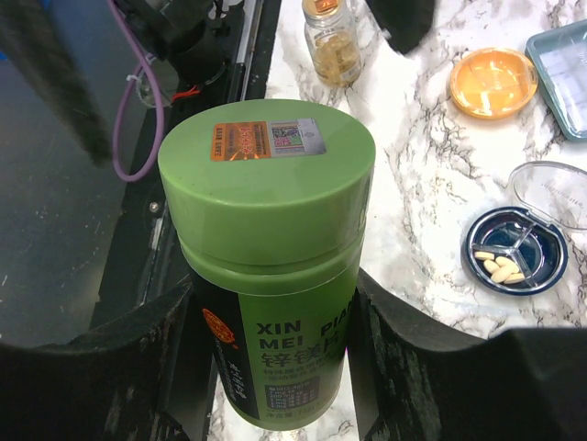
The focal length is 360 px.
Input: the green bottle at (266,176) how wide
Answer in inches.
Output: 1.7in
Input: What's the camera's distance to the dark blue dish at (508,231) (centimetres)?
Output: 30.1cm
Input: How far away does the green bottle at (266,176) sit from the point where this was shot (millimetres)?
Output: 70mm
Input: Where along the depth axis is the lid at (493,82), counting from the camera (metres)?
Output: 0.343m
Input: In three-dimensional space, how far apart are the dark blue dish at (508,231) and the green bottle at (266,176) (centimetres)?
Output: 29.6cm
